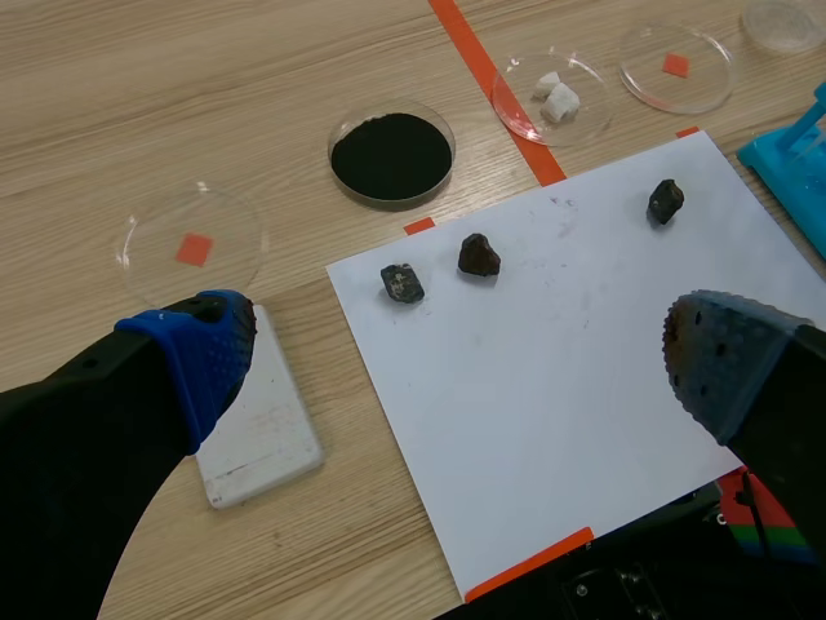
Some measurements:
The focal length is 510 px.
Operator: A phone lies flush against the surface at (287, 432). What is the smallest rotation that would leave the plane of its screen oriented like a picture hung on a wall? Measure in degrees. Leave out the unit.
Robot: 90
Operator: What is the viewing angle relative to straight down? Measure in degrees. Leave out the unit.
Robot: 23
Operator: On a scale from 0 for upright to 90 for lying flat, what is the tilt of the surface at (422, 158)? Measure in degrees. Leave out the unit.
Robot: 88
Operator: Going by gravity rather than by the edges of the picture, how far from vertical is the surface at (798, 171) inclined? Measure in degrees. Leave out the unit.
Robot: 77
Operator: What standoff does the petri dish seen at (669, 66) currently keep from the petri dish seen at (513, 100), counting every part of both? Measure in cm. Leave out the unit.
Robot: 2
